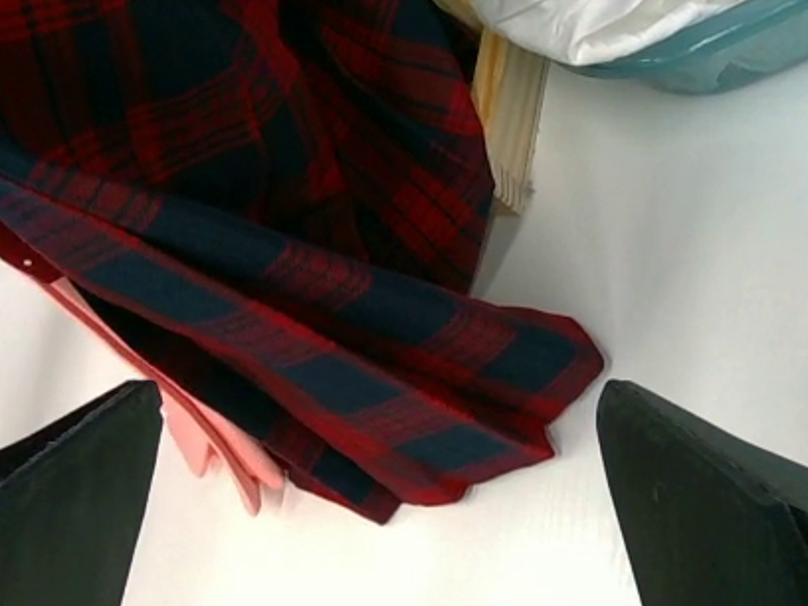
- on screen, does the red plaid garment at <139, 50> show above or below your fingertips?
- Above
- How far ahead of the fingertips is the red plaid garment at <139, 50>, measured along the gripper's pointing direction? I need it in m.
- About 0.153 m
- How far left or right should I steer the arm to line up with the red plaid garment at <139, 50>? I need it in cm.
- 8.2 cm to the left
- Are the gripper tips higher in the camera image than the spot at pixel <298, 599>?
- Yes
